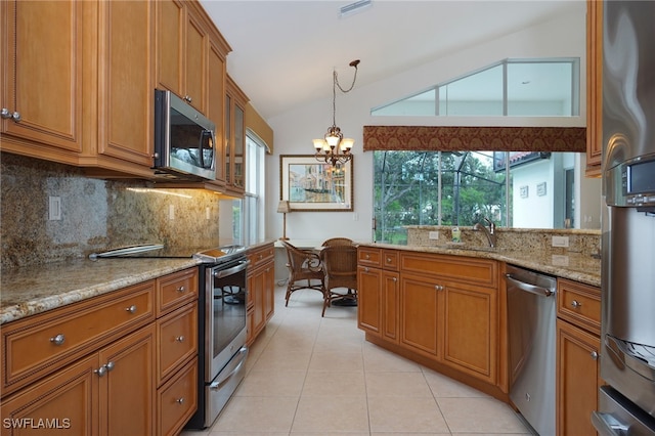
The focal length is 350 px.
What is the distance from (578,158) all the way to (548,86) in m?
1.28

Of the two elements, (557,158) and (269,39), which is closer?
(269,39)

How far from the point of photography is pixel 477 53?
5.73 metres

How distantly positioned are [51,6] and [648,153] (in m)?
1.88

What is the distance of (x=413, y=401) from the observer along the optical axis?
213cm

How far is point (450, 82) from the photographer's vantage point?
5.84 meters

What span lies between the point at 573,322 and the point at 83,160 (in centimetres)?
212

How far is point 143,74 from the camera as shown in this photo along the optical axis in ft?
5.58

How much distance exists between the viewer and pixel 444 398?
217 cm

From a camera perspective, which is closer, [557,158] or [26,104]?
[26,104]

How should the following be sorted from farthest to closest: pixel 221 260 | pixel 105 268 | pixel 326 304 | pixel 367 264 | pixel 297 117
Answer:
pixel 297 117 > pixel 326 304 > pixel 367 264 > pixel 221 260 > pixel 105 268

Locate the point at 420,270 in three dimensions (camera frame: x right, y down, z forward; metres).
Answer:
(0.69, 0.39, 2.59)

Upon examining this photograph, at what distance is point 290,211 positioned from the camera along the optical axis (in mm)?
5699

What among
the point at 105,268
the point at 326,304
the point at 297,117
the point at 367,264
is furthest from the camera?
the point at 297,117

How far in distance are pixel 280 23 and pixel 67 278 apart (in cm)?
271

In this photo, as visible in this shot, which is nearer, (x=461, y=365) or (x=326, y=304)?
(x=461, y=365)

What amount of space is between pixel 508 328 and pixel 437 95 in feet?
15.6

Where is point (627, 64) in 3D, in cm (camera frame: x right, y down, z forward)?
(81, -41, 94)

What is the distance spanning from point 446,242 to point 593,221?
13.3 feet

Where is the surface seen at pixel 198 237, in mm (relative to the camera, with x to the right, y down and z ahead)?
(-1185, 183, 3186)

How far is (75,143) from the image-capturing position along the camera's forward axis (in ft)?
4.43

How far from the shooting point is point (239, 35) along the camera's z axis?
9.77 ft

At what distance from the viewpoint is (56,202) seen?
5.25 ft
